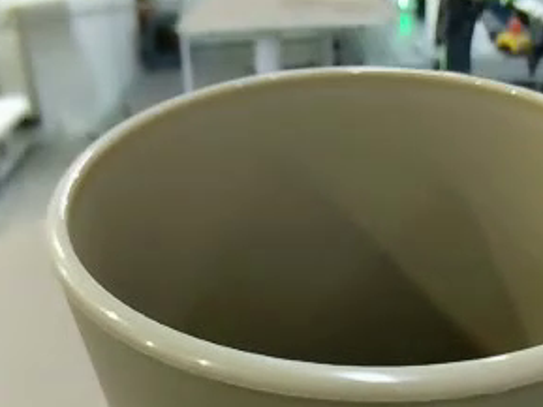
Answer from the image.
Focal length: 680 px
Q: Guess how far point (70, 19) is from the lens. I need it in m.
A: 3.488
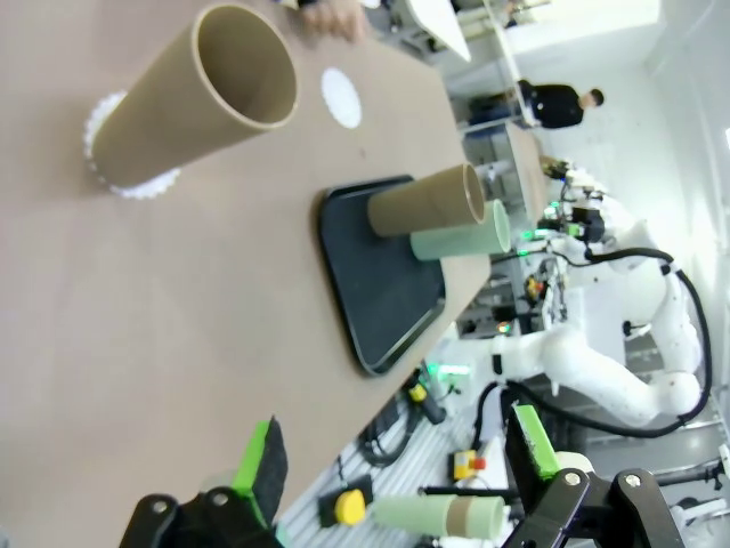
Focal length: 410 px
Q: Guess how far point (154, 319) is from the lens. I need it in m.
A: 0.307
